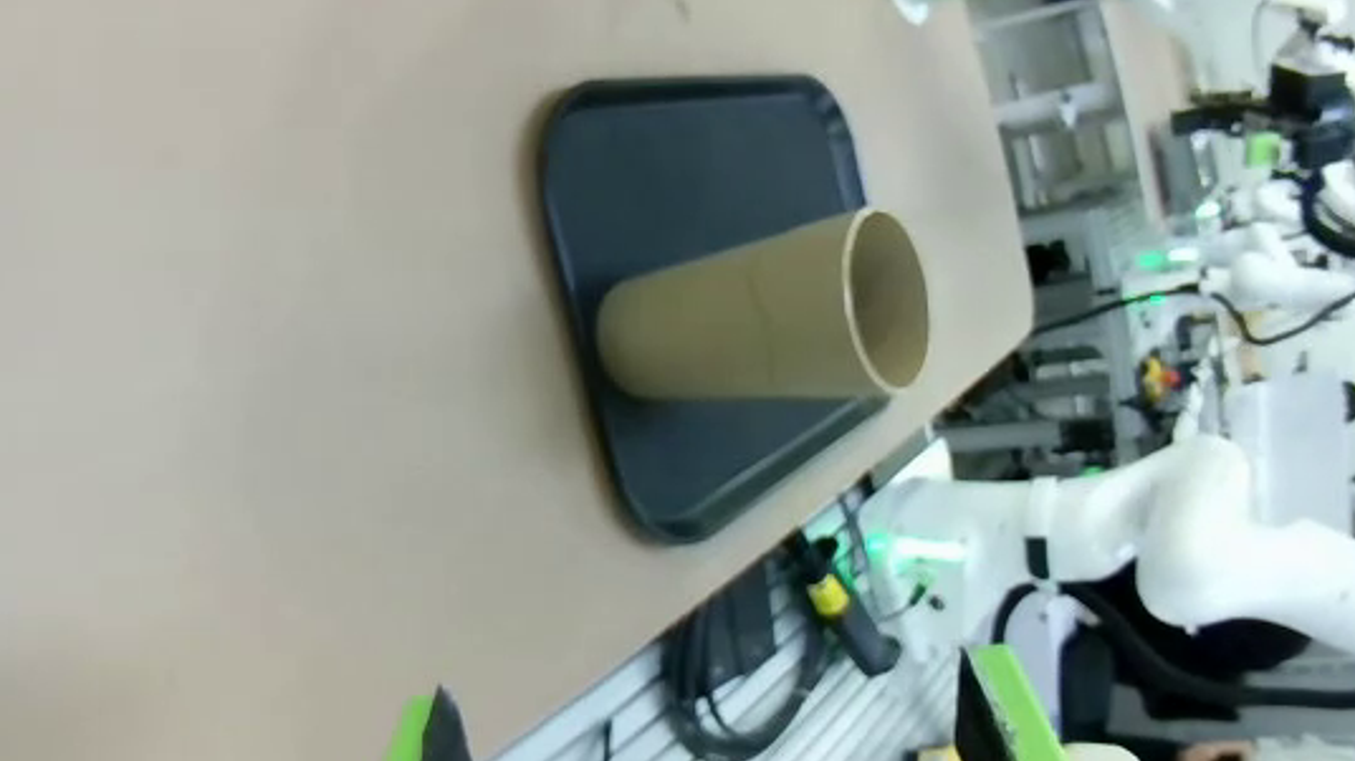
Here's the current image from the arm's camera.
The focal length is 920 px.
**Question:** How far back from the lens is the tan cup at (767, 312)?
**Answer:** about 403 mm

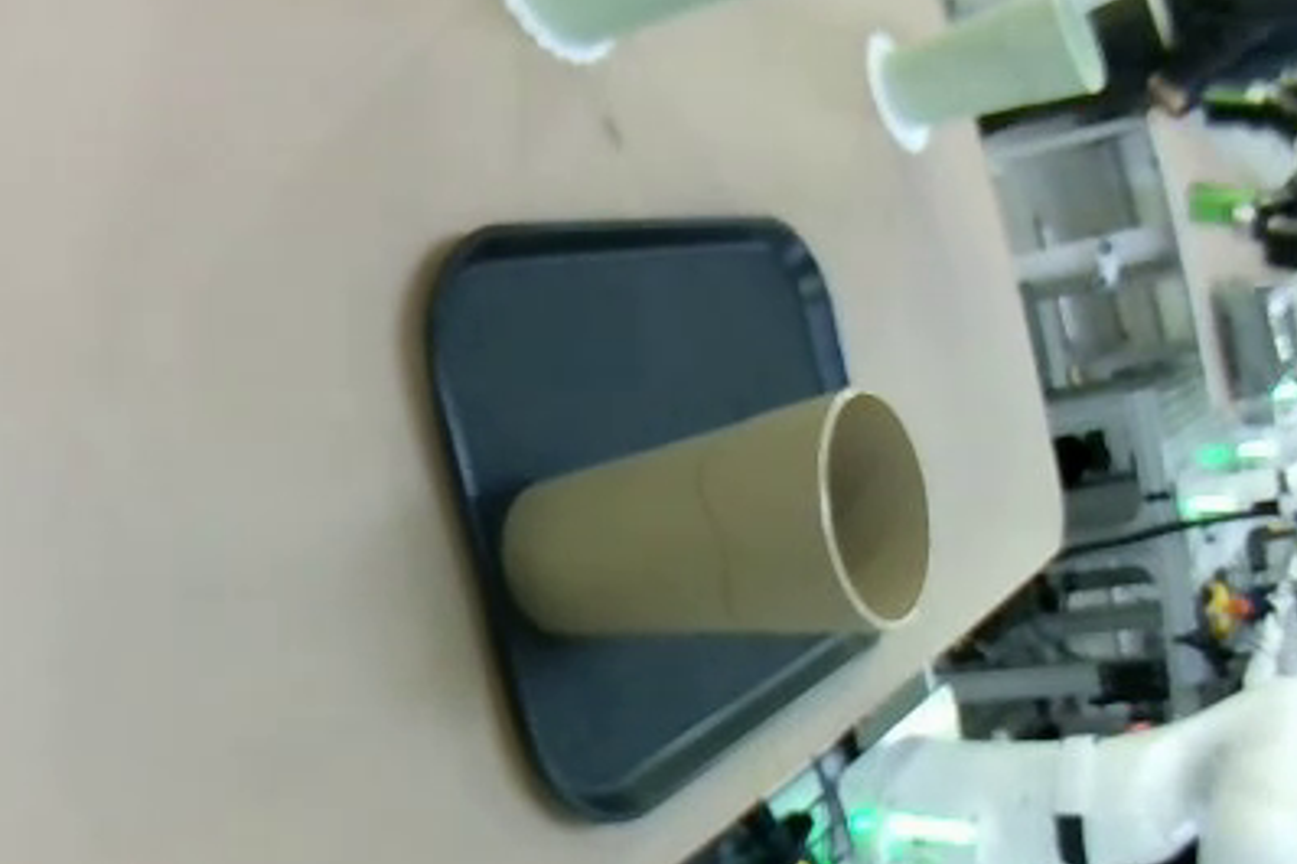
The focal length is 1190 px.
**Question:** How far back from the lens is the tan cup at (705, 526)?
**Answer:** about 408 mm

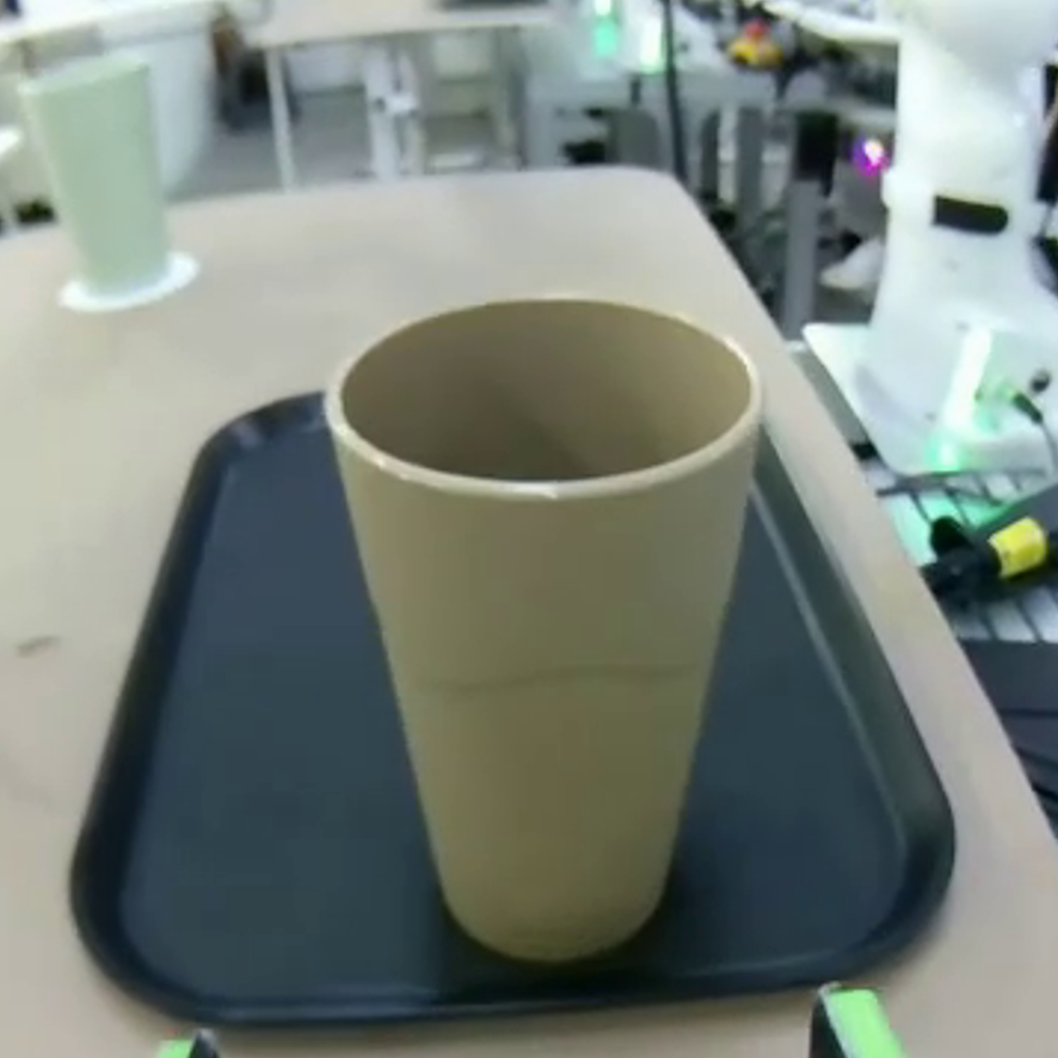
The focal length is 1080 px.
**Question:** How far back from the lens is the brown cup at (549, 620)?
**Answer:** about 195 mm

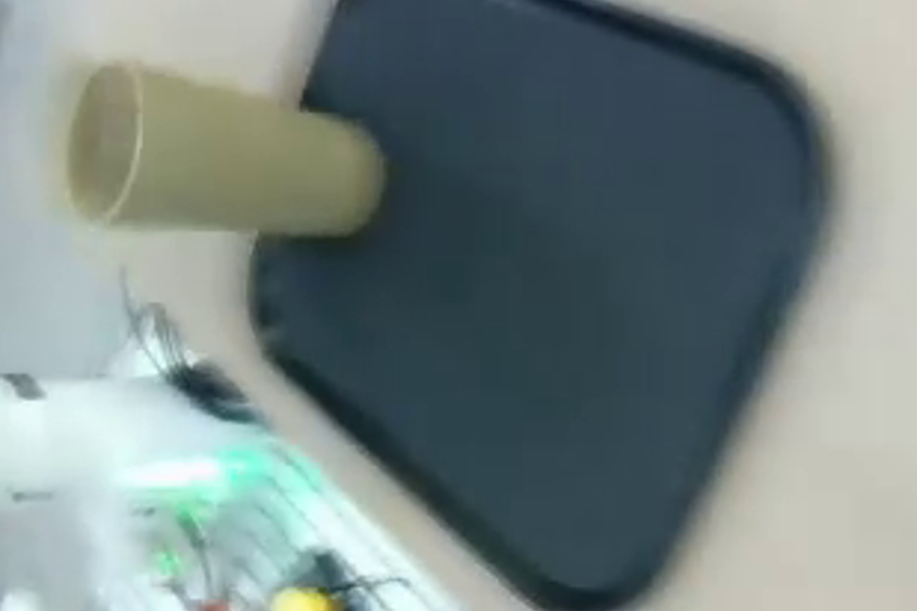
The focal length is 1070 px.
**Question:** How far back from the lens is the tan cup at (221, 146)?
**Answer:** about 501 mm

